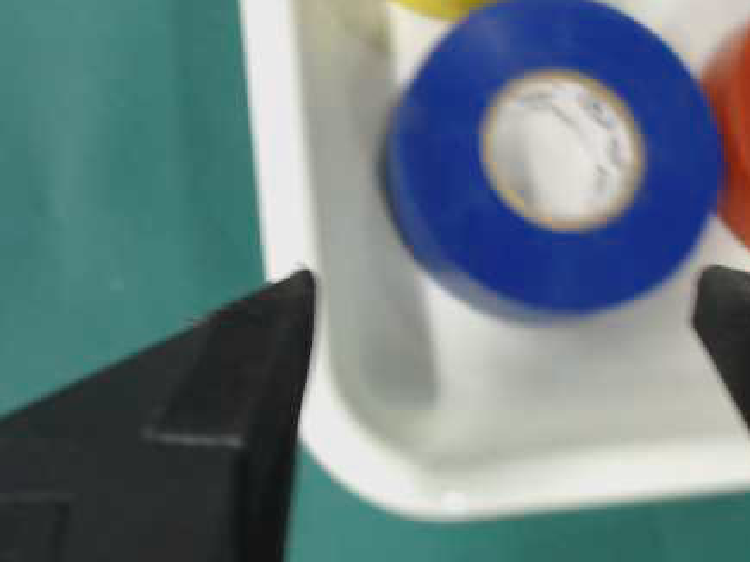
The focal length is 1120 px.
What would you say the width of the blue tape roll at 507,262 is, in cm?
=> ~7.1 cm
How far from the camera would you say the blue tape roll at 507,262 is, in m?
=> ~0.241 m
